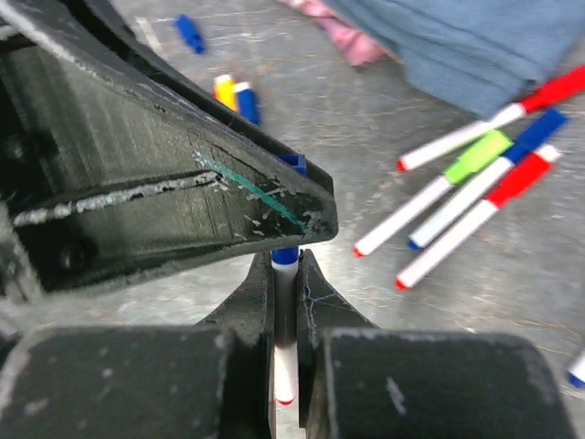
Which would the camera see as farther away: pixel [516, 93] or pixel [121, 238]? pixel [516, 93]
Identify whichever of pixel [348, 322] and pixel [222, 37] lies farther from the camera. pixel [222, 37]
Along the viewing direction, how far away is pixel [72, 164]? 0.091 metres
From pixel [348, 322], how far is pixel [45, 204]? 0.080 metres
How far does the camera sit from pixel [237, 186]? 0.096 metres
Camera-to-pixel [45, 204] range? 0.090 metres
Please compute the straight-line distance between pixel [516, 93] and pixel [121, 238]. 0.201 metres
